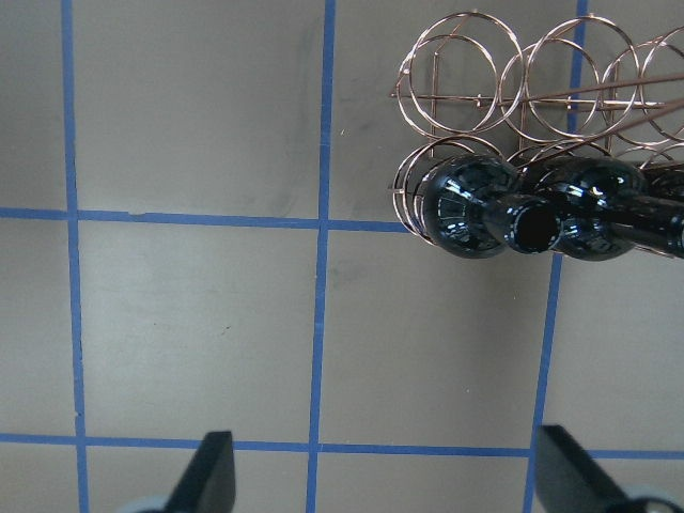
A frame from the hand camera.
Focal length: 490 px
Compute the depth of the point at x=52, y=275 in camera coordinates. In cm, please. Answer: Around 48.8 centimetres.
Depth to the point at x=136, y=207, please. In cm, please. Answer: Around 48.0 centimetres.
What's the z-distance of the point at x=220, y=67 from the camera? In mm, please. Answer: Around 462 millimetres.
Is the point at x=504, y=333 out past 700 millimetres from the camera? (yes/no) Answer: No.
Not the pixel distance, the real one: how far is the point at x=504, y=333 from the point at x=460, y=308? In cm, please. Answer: Around 5.5 centimetres.
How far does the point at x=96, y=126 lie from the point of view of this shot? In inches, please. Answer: Around 18.4 inches.
